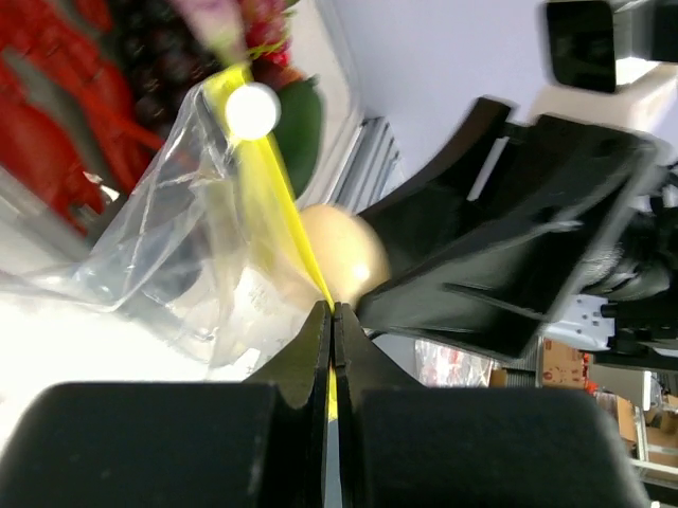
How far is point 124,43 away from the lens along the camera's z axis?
0.246 m

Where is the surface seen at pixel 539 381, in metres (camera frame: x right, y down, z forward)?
(1.561, 0.970, 3.214)

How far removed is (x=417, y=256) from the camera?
0.207 meters

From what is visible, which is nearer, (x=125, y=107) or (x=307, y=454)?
(x=307, y=454)

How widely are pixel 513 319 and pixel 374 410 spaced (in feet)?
0.526

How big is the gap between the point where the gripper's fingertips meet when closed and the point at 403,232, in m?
0.068

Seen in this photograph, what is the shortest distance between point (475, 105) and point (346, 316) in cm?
14.8

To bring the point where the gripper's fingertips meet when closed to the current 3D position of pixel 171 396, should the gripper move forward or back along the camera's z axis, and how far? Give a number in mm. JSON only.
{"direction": "back", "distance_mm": 117}

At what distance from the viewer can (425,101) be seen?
623 mm

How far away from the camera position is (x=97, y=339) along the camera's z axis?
0.591 feet

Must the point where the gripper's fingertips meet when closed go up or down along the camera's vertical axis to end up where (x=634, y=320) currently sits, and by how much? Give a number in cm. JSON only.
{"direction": "down", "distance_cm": 2.2}

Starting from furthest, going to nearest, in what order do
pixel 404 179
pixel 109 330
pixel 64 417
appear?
pixel 404 179
pixel 109 330
pixel 64 417

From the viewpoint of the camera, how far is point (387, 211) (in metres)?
0.195

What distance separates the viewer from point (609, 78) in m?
0.177

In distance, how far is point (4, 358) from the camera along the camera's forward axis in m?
0.215

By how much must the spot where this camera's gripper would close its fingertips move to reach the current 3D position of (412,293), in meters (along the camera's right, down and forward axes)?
(0.029, -0.006, 0.008)

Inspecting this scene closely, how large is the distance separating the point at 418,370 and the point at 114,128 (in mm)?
722

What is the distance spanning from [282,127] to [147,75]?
0.085 m

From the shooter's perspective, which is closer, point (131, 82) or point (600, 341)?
point (131, 82)

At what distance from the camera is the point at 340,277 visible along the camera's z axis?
0.499 feet

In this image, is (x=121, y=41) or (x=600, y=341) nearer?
(x=121, y=41)

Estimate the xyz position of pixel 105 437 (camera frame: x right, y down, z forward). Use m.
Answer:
(-0.017, 0.013, 0.030)

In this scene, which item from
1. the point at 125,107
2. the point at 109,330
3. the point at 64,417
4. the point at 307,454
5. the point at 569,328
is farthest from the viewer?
the point at 569,328

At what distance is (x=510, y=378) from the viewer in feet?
11.178

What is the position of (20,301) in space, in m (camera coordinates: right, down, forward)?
(-0.122, 0.017, 0.156)

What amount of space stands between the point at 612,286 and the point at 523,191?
81 mm
